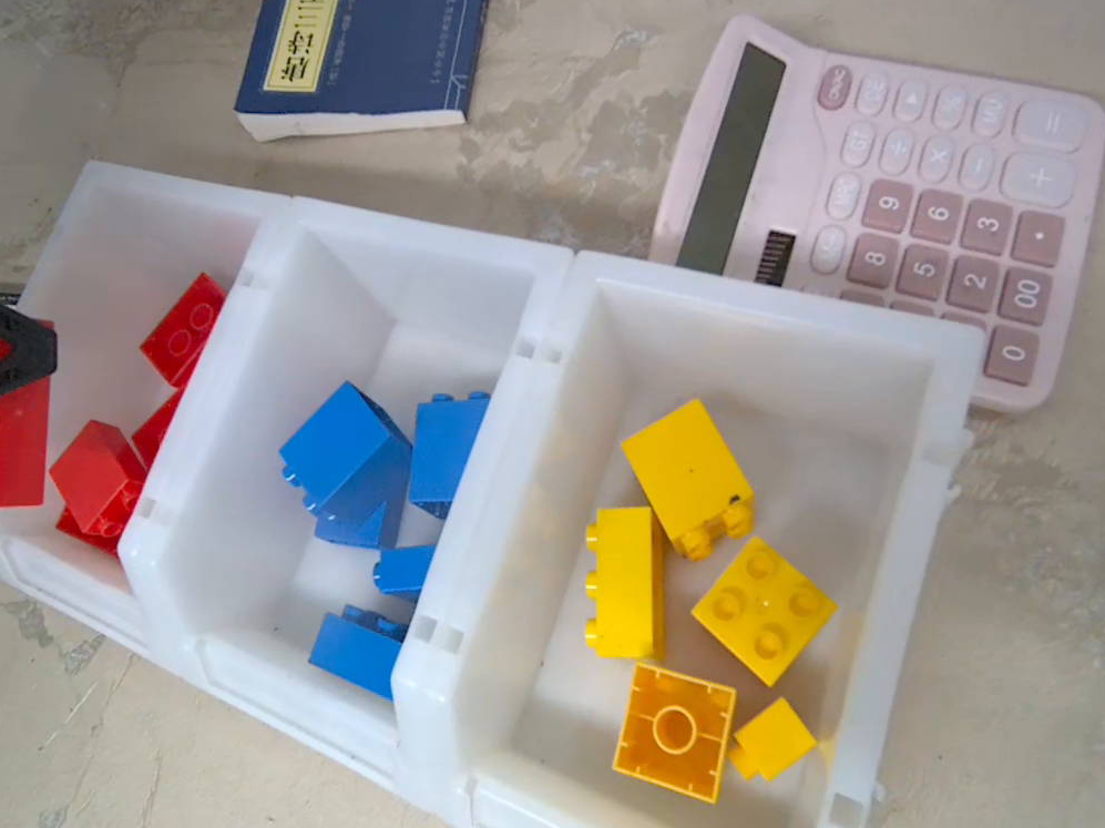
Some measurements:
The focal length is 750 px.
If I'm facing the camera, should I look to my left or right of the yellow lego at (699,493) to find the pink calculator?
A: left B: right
A
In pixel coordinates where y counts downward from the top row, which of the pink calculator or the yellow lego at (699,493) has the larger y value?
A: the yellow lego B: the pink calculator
A
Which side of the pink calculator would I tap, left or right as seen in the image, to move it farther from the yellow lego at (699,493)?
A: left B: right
A
